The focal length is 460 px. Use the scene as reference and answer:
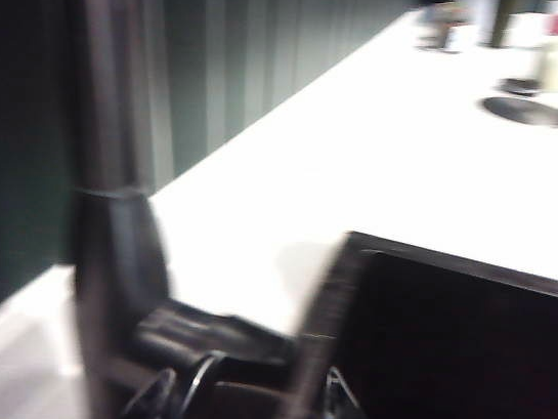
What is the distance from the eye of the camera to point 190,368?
6.73 inches

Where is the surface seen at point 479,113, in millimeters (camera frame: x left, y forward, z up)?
(-330, 752, 158)

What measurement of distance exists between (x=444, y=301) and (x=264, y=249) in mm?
154

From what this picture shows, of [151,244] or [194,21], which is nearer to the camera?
[151,244]

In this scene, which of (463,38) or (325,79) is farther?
(463,38)

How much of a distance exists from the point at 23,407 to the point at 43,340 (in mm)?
33

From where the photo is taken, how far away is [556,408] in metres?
0.382

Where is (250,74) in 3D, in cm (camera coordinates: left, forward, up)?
(2.7, 44.2, 12.9)

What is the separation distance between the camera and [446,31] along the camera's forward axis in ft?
3.800

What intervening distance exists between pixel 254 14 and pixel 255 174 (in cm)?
15.3

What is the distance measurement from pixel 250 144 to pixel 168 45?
0.157 meters

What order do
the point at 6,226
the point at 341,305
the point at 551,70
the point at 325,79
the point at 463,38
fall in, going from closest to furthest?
the point at 6,226
the point at 341,305
the point at 325,79
the point at 551,70
the point at 463,38

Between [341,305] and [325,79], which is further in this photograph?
[325,79]

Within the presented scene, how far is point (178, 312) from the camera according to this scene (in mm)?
189

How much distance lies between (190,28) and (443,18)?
1056 millimetres

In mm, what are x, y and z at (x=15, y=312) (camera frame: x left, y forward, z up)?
(130, 237, -51)

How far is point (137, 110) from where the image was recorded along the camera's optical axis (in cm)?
15.5

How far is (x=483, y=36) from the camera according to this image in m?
1.324

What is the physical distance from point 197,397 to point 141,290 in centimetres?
4.4

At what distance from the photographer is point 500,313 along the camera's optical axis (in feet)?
1.204

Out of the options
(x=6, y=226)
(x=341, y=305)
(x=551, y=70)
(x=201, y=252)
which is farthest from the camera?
(x=551, y=70)

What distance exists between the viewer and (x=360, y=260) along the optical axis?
0.371 m

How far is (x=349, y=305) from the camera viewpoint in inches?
13.40
